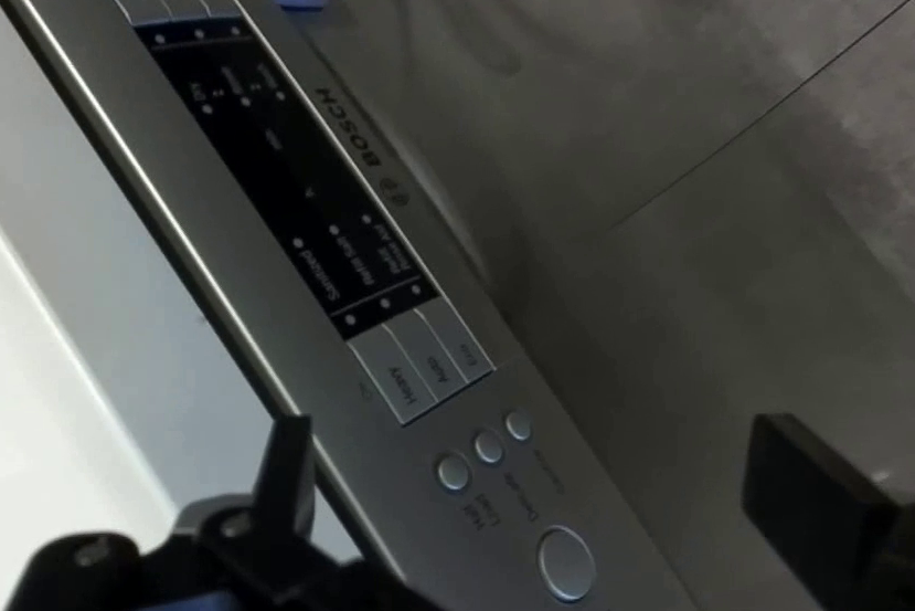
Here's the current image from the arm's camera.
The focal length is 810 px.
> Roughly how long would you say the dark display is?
0.119 m.
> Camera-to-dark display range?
0.250 m.
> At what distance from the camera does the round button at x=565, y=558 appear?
0.241 m.
